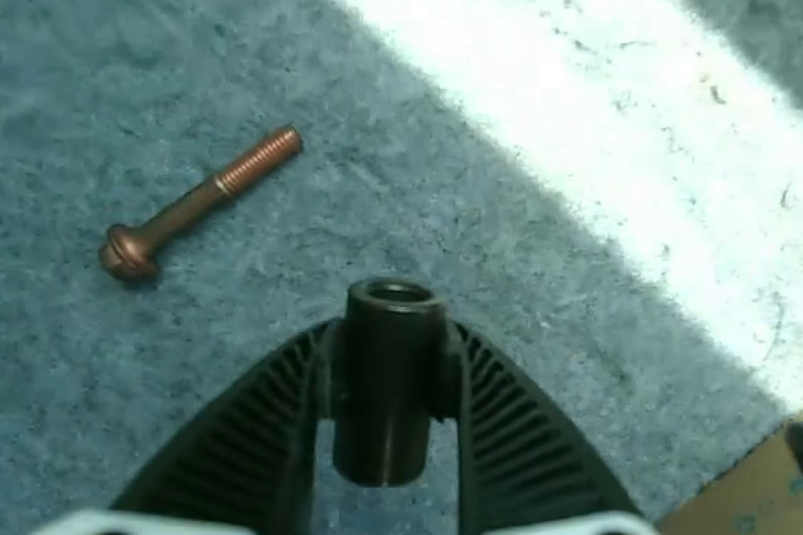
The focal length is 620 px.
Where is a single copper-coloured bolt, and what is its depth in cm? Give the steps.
Position in the image: (199, 203)
Endpoints: (103, 268), (296, 155)
Size in pixels = sqrt((296 - 103)^2 + (268 - 155)^2) = 224 px
Physical size: about 7.0 cm
Distance = focal length * physical size / size in pixels = 620 * 7.0 / 224 = 19.4 cm
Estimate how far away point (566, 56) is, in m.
0.204
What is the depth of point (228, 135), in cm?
20.7
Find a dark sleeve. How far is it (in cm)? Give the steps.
Position in the image: (386, 409)
Endpoints: (388, 486), (399, 278)
Size in pixels = sqrt((399 - 388)^2 + (486 - 278)^2) = 208 px
Physical size: about 4.3 cm
Distance = focal length * physical size / size in pixels = 620 * 4.3 / 208 = 12.8 cm
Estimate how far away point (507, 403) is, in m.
0.103
